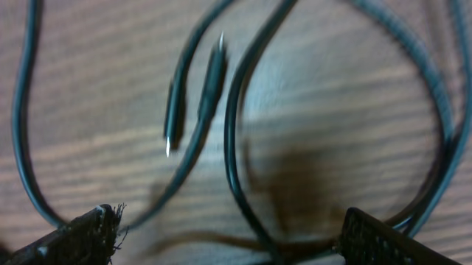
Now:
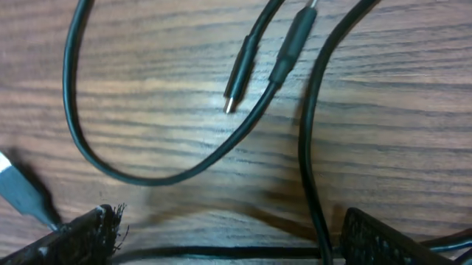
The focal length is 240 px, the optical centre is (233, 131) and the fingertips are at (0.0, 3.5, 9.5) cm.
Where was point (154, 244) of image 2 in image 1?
out of view
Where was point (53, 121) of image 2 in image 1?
[14, 194]
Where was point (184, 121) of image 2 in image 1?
[136, 167]
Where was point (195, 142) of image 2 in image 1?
[149, 185]
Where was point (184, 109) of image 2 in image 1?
[133, 157]
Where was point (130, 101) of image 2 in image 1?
[83, 160]
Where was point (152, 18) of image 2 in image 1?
[87, 82]
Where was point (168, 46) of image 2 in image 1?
[106, 103]
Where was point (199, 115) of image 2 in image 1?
[148, 160]
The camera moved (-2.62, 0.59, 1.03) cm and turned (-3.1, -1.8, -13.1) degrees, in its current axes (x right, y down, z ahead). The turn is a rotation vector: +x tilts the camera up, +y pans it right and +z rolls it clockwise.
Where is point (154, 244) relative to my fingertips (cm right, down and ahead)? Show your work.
In image 1: out of view, so can't triangulate
Depth by eye: about 12.3 cm
Right of the camera = (x - centre x) * depth / focal length = (154 - 233) * 12.3 / 240 = -4.0 cm
Down from the camera = (y - centre y) * depth / focal length = (244 - 131) * 12.3 / 240 = 5.8 cm
Offset = (right, down, depth) - fingertips = (-4.0, 5.8, 12.3) - (0.0, 3.5, 9.5) = (-4.0, 2.3, 2.8) cm
Is that point where the fingertips would close? no
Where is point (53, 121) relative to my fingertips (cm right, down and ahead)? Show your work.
In image 1: (14, 194)
Lens distortion: small
Without the rotation = (14, 194) rotated by (3.1, 1.8, 13.1) degrees = (22, 130)
Parallax in x = 22 - 53 = -31 px
Pixels from centre = 22 - 233 = -211 px
Depth = (focal length * move right - pixels from centre * move ahead) / parallax = (240 * (-2.62) - (-211) * 1.03) / (-31) = (-628.8 - (-217.33)) / (-31) = -411.47 / (-31) = 13.3 cm
Right of the camera = (x - centre x) * depth / focal length = (53 - 233) * 13.3 / 240 = -10.0 cm
Down from the camera = (y - centre y) * depth / focal length = (121 - 131) * 13.3 / 240 = -0.6 cm
Offset = (right, down, depth) - fingertips = (-10.0, -0.6, 13.3) - (0.0, 3.5, 9.5) = (-10.0, -4.1, 3.8) cm
Is that point where the fingertips would close? no
